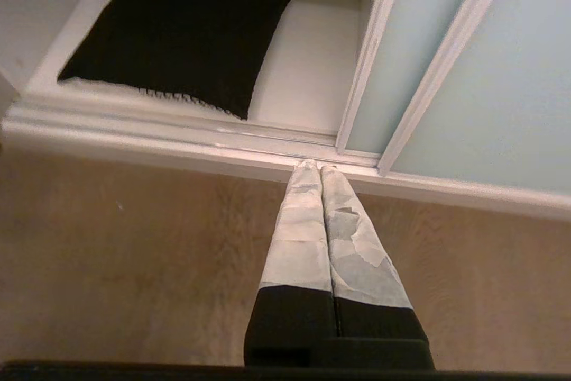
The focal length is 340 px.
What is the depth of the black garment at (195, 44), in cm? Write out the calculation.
Real span ≈ 39.9 cm
Edges: (94, 23), (262, 59)
Apparent span = √((262 - 94)² + (59 - 23)²) = 172 px
Depth = focal length · real span / apparent span = 340 · 39.9 / 172 = 78.9 cm
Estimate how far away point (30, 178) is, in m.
0.76
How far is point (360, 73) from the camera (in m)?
0.54
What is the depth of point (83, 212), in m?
0.73
